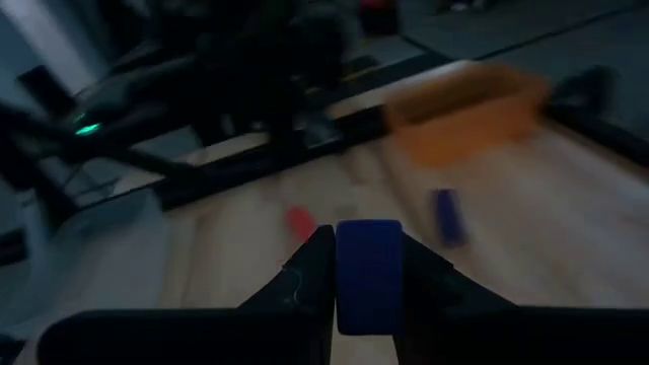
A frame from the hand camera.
The actual length of the purple block at [369, 274] is close to 1 in.
Looking through the camera, the purple block at [369, 274] is about 3 in away.
